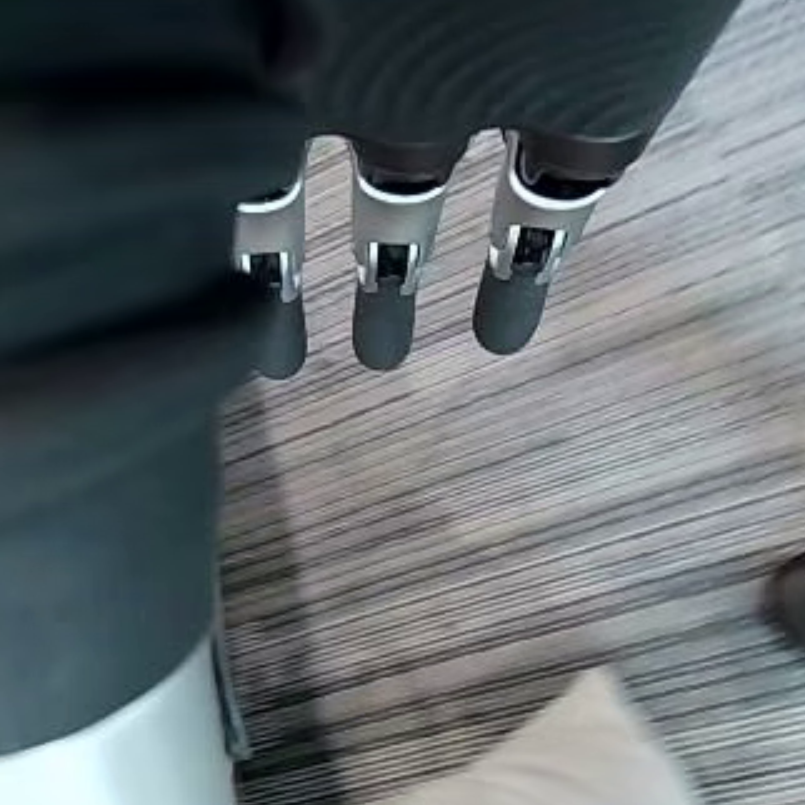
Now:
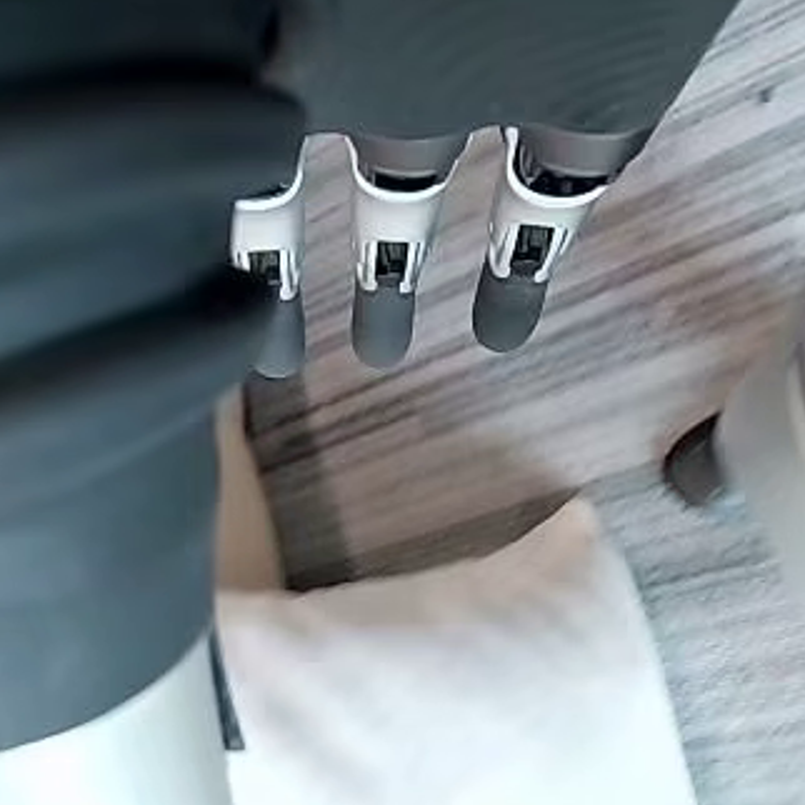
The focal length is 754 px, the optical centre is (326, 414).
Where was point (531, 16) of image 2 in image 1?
on the gripper
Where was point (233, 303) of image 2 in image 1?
on the gripper
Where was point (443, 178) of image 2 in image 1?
on the gripper
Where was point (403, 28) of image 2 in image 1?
on the gripper
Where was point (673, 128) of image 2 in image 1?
out of view
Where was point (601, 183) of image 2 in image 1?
on the gripper
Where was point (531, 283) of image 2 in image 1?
on the gripper
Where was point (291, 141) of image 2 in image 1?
on the gripper
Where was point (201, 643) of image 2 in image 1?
on the gripper
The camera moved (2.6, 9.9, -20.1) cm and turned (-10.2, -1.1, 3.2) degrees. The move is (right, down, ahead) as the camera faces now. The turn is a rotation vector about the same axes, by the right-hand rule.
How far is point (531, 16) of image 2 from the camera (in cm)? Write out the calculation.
Same point in image 1: it moves with the camera, so can't triangulate
Depth ≈ 7.5 cm
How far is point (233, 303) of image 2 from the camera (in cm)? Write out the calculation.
Same point in image 1: it moves with the camera, so can't triangulate
Depth ≈ 6.7 cm
